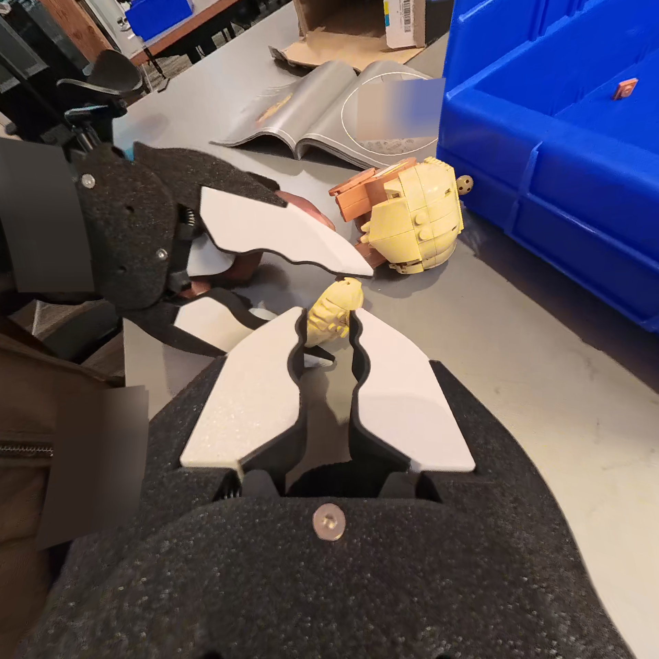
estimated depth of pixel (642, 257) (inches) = 4.1
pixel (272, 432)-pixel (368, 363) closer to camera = pixel (272, 432)
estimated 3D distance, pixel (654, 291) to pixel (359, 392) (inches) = 4.9
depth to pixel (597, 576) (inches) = 4.3
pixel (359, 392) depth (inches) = 3.2
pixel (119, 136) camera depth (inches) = 20.7
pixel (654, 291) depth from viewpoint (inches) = 4.2
